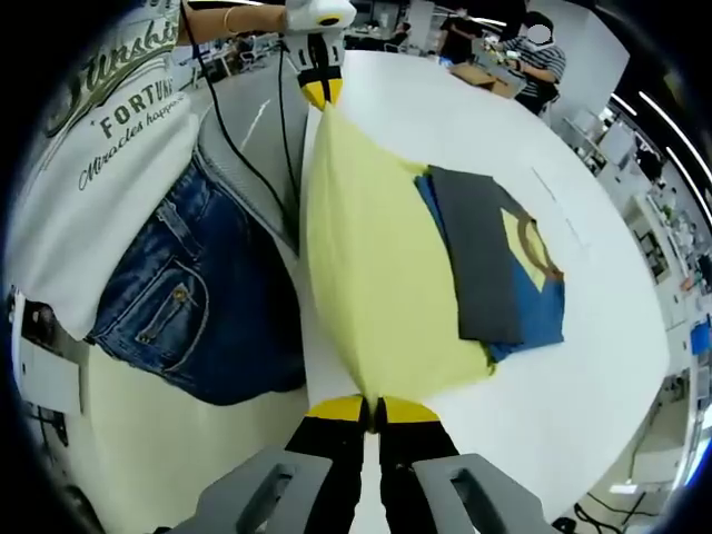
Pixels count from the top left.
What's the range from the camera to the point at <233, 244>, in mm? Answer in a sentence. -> I'd estimate 199 millimetres.
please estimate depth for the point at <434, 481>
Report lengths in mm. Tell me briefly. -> Somewhere near 43 millimetres.
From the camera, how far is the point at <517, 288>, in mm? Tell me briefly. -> About 267 millimetres from the camera.
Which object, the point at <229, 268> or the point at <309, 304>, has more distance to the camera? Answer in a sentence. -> That would be the point at <309, 304>.
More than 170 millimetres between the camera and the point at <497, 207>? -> Yes
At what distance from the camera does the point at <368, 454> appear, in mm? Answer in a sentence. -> The camera is 188 millimetres from the point at <368, 454>.
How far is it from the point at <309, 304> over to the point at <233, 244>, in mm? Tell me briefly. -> ~103 millimetres
